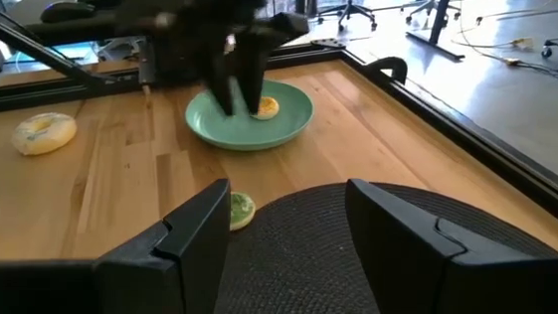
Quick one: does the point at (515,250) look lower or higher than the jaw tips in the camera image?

In the camera image, the point at (515,250) appears lower than the jaw tips.

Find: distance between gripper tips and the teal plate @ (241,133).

The teal plate @ (241,133) is 15.3 inches away.

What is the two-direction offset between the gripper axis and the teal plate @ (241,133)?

Shift 1.8 inches left and 4.5 inches down.

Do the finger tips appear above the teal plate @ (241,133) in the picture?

No.

